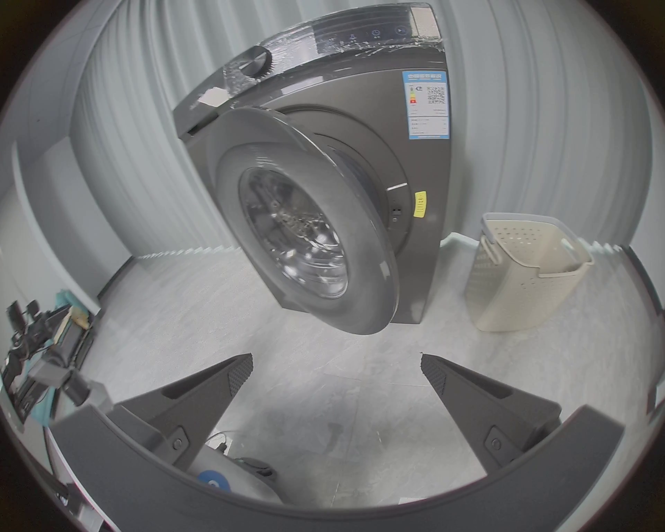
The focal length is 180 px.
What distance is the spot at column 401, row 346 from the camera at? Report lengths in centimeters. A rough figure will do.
58 centimeters
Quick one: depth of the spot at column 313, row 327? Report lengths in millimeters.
720 millimeters
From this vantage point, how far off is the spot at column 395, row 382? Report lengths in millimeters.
495 millimeters
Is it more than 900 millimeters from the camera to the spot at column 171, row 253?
yes
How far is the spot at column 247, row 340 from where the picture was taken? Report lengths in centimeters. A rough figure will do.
73 centimeters
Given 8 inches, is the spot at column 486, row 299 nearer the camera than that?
no
